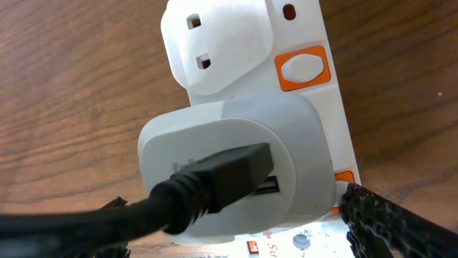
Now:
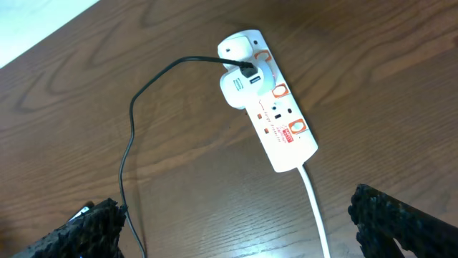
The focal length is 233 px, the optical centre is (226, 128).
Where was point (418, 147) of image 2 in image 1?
out of view
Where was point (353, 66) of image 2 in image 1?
out of view
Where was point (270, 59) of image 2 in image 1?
[327, 80]
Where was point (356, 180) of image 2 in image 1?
out of view
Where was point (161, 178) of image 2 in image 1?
out of view
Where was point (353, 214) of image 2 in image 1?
on the gripper
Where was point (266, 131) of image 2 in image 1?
out of view
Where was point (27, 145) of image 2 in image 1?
out of view
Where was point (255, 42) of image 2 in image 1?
[290, 12]
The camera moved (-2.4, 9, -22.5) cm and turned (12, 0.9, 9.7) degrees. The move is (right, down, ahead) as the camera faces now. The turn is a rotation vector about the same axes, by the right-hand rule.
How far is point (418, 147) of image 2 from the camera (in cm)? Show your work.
Same point in image 1: out of view, so can't triangulate
Depth by eye ≈ 29.0 cm
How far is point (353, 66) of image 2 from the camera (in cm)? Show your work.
Same point in image 1: out of view, so can't triangulate
Depth by eye ≈ 31.8 cm
